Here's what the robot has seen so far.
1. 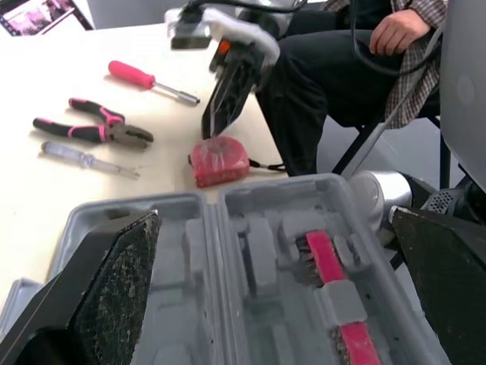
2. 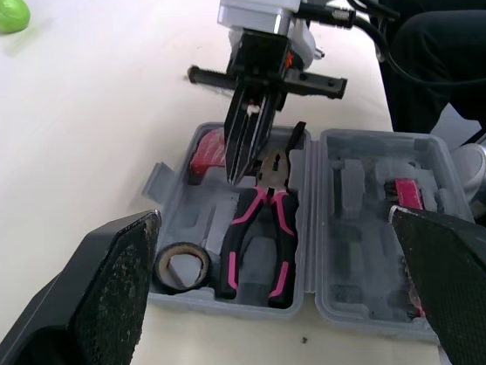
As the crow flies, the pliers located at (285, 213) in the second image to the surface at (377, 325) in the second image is 10.0 cm.
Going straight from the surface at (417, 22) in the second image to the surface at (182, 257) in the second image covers 86.7 cm.
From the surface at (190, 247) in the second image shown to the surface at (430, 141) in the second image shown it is 24.1 cm.
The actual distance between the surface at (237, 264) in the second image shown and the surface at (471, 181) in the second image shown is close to 26.8 cm.
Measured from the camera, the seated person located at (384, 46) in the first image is 78.6 cm away.
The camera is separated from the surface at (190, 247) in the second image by 25.3 cm.
